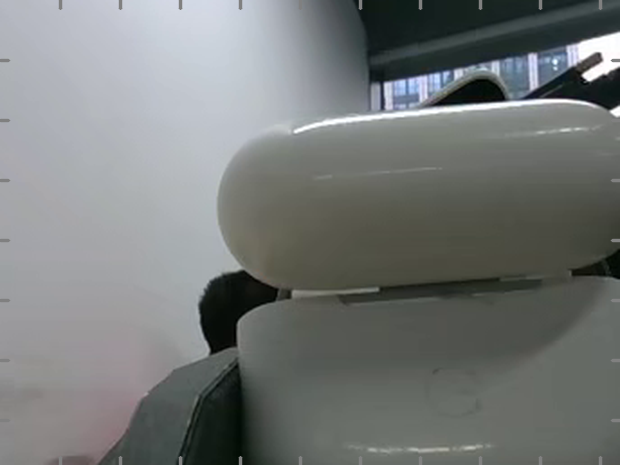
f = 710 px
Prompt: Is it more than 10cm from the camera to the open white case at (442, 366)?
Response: No

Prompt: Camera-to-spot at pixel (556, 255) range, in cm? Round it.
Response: 8cm

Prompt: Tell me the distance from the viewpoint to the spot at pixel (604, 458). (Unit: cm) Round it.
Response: 8cm

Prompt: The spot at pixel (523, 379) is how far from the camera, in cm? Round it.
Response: 8cm

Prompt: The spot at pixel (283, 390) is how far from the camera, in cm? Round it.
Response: 9cm

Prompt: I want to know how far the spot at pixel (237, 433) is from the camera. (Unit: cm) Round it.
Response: 9cm

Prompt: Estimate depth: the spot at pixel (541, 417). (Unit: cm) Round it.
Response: 8cm

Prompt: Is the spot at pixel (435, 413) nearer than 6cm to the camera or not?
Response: No

